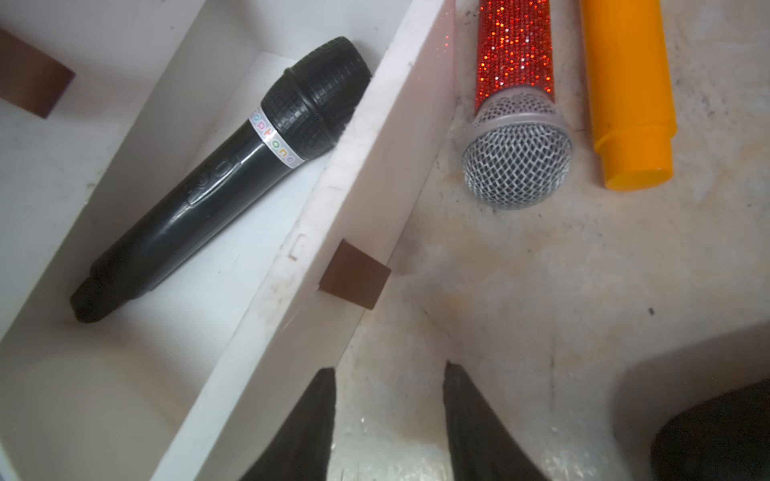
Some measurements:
In the camera picture, the vertical way to aim at the microphone at (298, 122) is up.
The gripper's remaining advance to be level with the microphone at (298, 122) is 0.104 meters.
Taken left-right from the claw, the microphone at (298, 122) is located 0.053 meters left.
